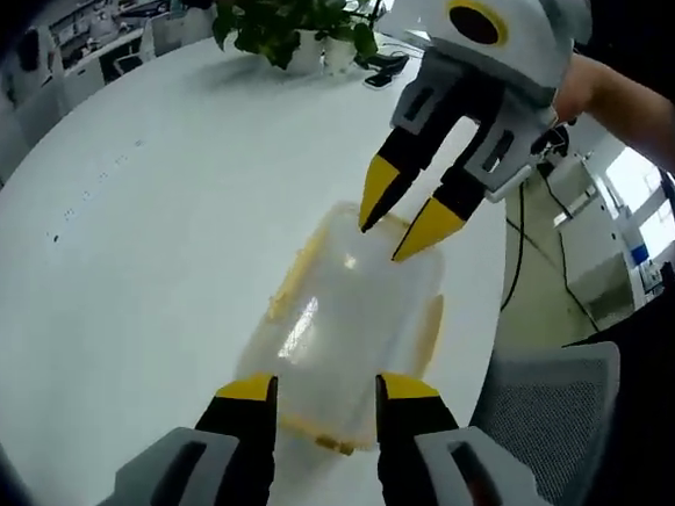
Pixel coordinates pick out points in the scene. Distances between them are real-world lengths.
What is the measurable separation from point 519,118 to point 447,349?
9.12 inches

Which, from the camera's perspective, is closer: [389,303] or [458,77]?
[458,77]

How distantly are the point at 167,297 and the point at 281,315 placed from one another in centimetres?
11.7

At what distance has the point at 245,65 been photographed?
46.5cm

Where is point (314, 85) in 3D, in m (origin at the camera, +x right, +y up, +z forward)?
(-0.051, 0.366, 0.445)

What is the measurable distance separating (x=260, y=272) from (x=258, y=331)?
0.058m

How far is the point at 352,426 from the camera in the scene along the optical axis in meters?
0.180

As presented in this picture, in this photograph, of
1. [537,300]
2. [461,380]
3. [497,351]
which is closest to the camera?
[461,380]

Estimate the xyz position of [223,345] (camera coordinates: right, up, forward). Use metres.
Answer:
(-0.101, -0.081, 0.191)

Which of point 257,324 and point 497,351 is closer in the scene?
point 257,324

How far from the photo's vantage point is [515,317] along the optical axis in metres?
1.257

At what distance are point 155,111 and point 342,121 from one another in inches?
14.89

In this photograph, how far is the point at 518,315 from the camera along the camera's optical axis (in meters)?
1.272

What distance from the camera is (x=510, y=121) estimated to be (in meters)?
0.091

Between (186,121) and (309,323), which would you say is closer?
(309,323)

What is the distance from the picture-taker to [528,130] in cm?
8.6

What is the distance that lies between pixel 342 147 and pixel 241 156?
0.148 metres

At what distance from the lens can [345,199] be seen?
29.9 cm

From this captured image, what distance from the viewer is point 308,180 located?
0.987 ft

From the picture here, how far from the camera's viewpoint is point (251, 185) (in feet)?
0.916

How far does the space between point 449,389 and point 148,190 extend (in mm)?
433

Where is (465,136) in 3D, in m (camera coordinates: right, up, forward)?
(0.306, 0.284, 0.488)

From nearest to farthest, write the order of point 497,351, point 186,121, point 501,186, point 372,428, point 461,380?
1. point 501,186
2. point 372,428
3. point 461,380
4. point 497,351
5. point 186,121
